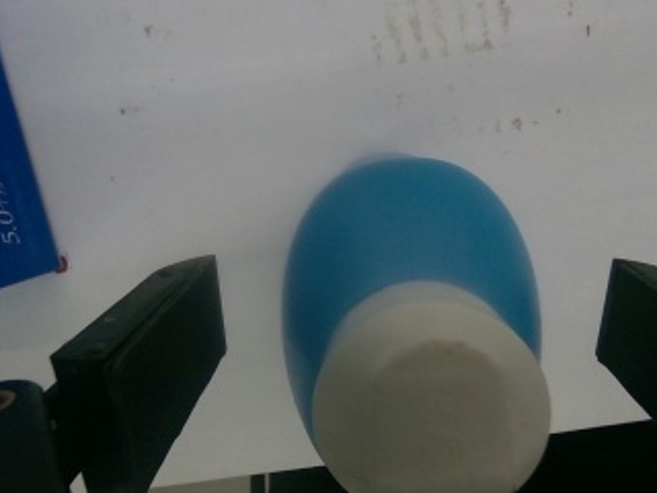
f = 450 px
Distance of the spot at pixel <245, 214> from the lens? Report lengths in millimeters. It's 225 mm away.
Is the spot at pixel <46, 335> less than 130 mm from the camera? nope
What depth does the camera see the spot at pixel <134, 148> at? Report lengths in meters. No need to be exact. It's about 0.22 m away.
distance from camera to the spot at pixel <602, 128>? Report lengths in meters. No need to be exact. The camera is 0.21 m from the spot at pixel <602, 128>.
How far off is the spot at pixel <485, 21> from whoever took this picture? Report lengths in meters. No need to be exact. Somewhere near 0.20 m.
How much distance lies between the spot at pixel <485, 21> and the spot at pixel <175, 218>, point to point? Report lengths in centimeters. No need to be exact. Looks like 18 cm.
